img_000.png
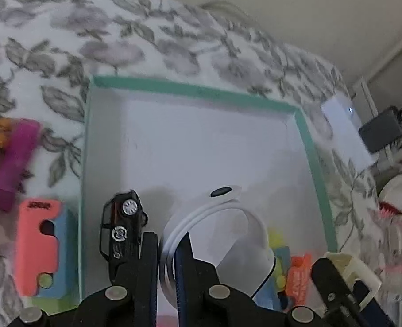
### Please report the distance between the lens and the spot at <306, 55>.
17.3 inches

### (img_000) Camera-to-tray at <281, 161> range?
11.4 inches

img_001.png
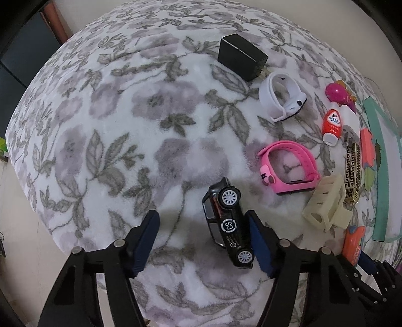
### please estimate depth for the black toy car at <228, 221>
3.7 inches

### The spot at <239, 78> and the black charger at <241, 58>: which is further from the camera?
the spot at <239, 78>

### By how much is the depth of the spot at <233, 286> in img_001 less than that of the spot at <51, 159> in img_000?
3.4 inches

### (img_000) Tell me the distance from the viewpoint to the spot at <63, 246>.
6.3 inches

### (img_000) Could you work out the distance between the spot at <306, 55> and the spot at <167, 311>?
17.9 inches

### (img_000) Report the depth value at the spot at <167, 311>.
7.1 inches

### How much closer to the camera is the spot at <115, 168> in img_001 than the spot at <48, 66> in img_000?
4.0 inches

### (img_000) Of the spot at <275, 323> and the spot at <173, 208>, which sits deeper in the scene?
the spot at <173, 208>

